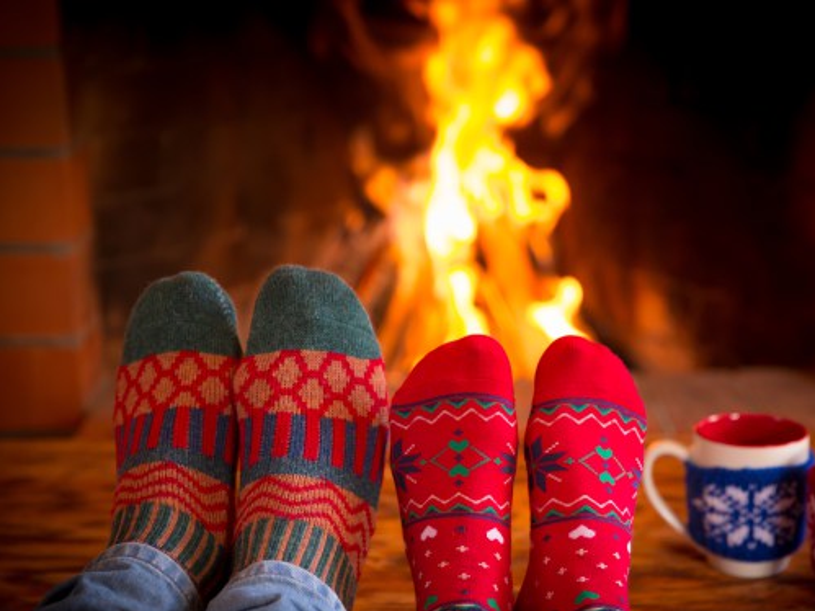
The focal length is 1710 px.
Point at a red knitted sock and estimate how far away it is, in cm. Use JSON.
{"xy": [456, 479], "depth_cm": 118.9}
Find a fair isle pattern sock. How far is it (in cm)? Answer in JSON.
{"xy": [309, 430], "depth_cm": 123.0}
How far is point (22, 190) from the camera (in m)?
1.565
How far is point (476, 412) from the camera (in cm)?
121.4
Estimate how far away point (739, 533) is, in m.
1.211
